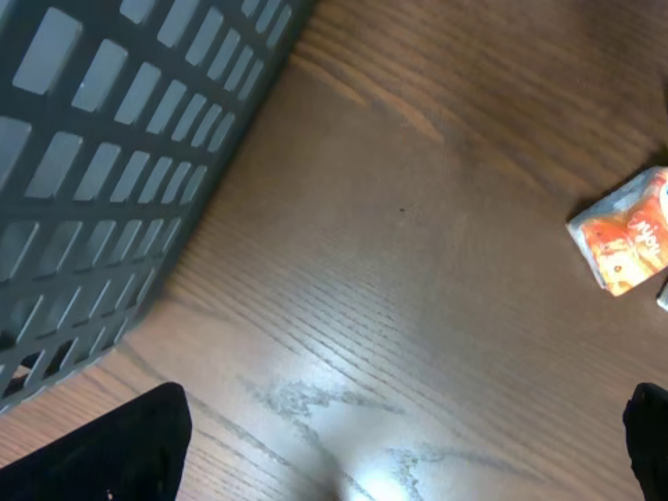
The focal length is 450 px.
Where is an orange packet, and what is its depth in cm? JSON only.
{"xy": [642, 228], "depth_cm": 27.1}
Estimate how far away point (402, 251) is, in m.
0.315
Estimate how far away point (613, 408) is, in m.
0.309
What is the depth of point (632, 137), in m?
0.303
